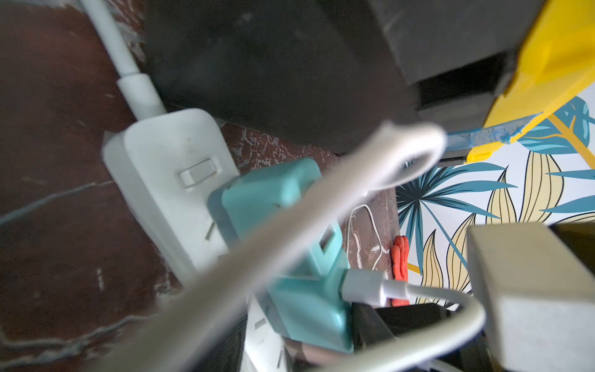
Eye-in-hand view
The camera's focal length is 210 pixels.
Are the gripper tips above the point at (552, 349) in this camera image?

yes

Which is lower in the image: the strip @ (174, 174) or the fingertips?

the fingertips

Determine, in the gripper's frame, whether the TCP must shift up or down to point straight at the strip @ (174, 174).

up

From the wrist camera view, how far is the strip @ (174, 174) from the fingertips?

74 mm

